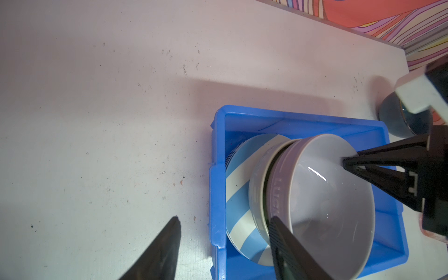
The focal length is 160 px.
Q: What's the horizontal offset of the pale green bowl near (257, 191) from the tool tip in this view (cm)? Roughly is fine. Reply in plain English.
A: The left/right displacement of the pale green bowl near (257, 191) relative to the tool tip is 4 centimetres right.
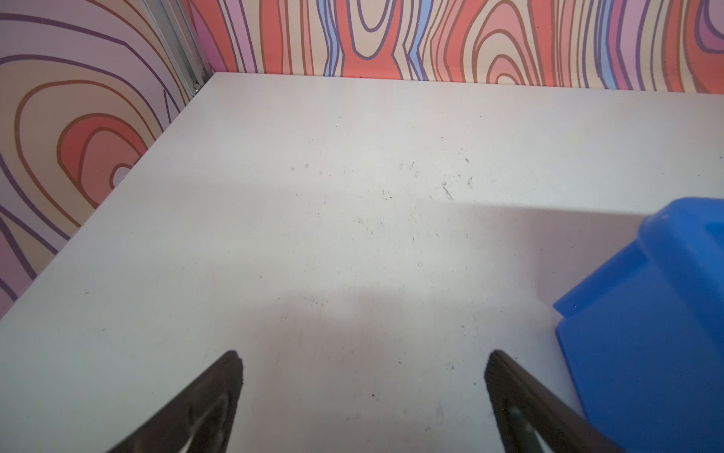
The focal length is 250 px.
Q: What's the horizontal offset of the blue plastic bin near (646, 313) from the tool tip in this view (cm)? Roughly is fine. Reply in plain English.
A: The left/right displacement of the blue plastic bin near (646, 313) relative to the tool tip is 11 centimetres right.
